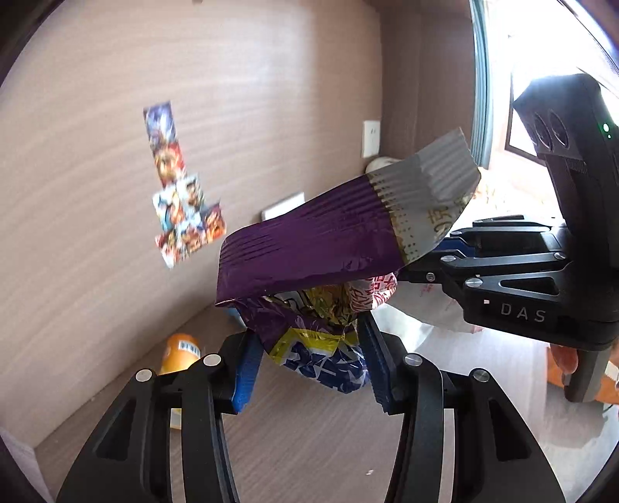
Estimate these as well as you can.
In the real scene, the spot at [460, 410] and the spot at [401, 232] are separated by 64 mm, point to point.
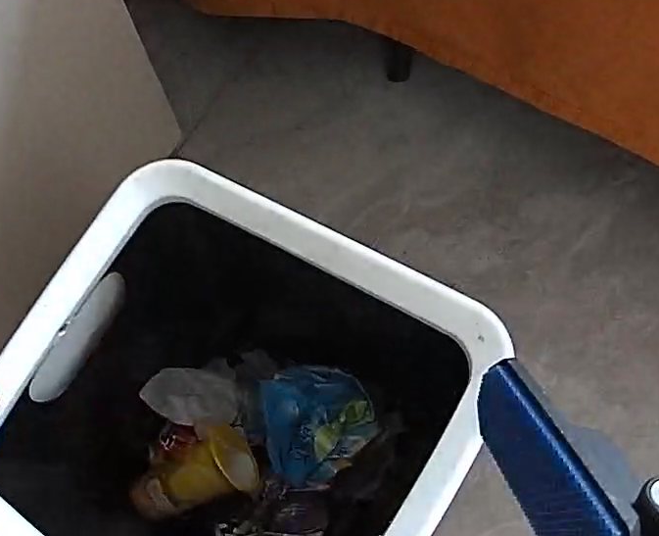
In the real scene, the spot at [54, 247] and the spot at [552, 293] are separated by 465 mm, point to point.
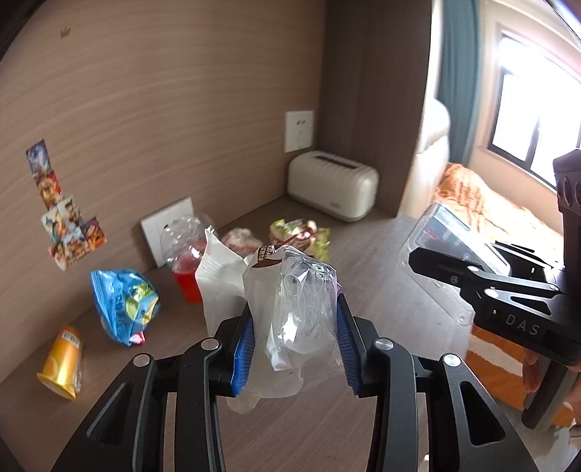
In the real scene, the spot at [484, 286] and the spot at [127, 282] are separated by 324 mm, point to point.
